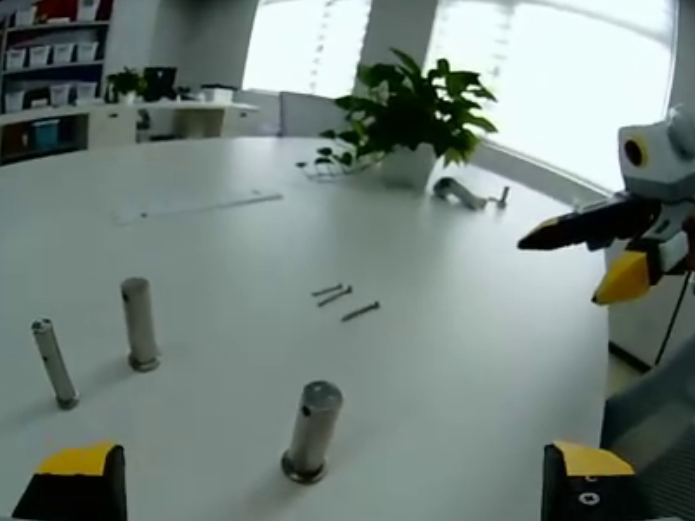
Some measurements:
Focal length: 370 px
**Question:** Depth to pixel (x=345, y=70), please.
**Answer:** The camera is 3090 millimetres from pixel (x=345, y=70).

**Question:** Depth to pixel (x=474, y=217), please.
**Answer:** The camera is 827 millimetres from pixel (x=474, y=217).

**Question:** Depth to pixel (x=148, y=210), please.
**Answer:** The camera is 478 millimetres from pixel (x=148, y=210).

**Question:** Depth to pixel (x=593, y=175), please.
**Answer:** The camera is 1941 millimetres from pixel (x=593, y=175).

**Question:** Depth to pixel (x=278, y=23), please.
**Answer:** The camera is 3500 millimetres from pixel (x=278, y=23).

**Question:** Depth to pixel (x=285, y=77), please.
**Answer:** The camera is 3595 millimetres from pixel (x=285, y=77).

